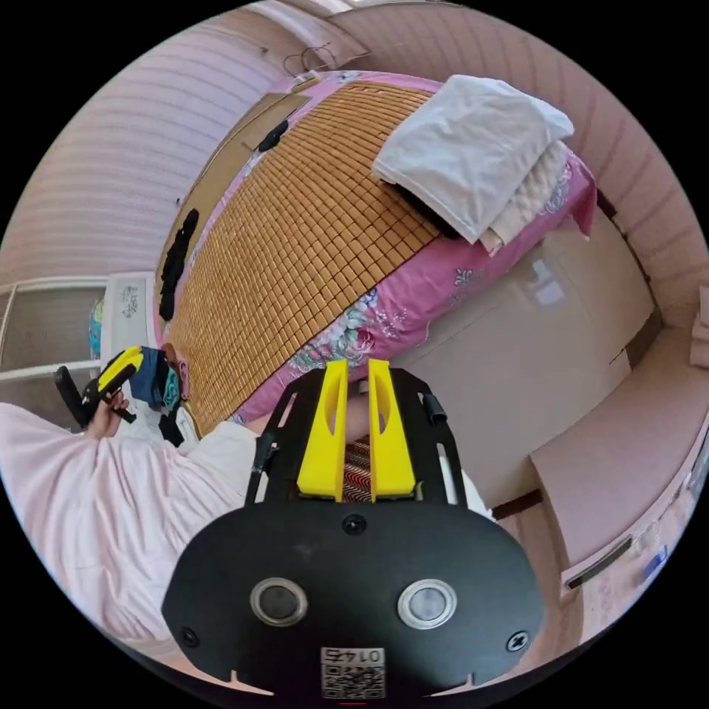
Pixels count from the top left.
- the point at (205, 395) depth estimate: 53 centimeters
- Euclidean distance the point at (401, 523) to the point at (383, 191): 35 centimeters
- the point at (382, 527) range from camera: 4 centimeters
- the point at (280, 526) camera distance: 4 centimeters
